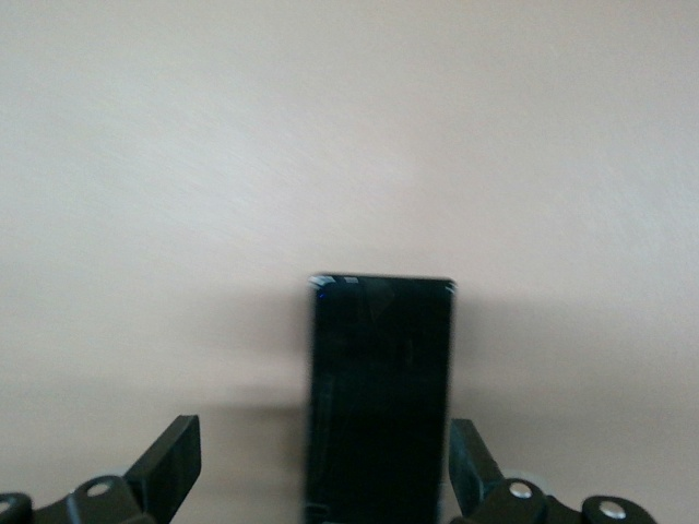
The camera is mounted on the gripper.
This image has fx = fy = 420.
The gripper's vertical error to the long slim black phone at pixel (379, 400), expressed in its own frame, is 0.8cm up.
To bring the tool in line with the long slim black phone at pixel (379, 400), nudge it right.
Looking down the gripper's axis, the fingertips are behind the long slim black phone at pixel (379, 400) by 0.7cm.
